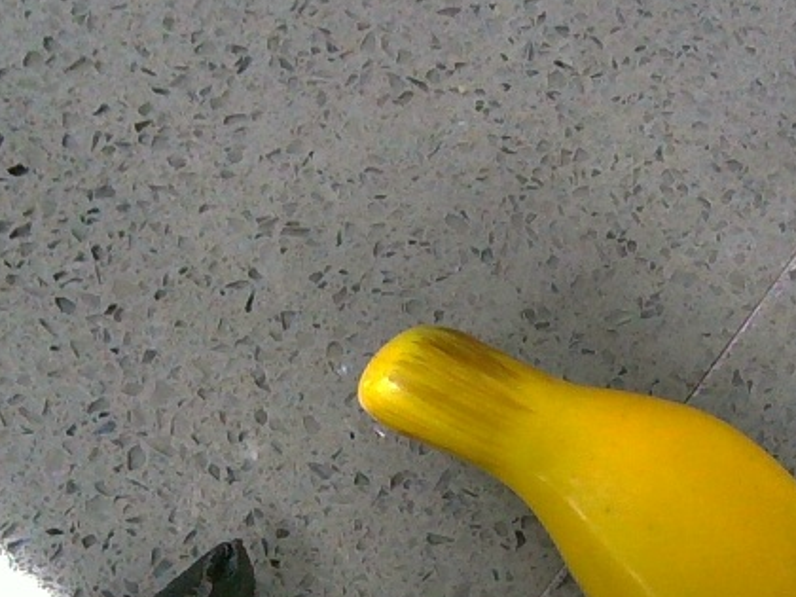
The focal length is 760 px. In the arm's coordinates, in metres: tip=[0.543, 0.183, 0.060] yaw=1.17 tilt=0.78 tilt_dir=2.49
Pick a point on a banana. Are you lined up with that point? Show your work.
Banana: pixel (723, 582)
Spot straight below the gripper: (481, 557)
Error right in the image ≈ 0.026 m
Error up in the image ≈ -0.003 m
Image right, in the arm's axes = (cos(yaw), sin(yaw)) = (cos(1.17), sin(1.17)) = (0.390, 0.921)
Image up, in the arm's axes = (-sin(yaw), cos(yaw)) = (-0.921, 0.390)
Move = error right * image right + error up * image up = 0.026 * (0.390, 0.921) + (-0.003) * (-0.921, 0.390) = (0.013, 0.023) m
Target = tip + move = (0.543, 0.183) + (0.013, 0.023) = (0.556, 0.206) m
Length of the move = sqrt(0.013^2 + 0.023^2) = 0.026 m
Lined up (within 0.02 m)? 0.026 >= 0.02, so no
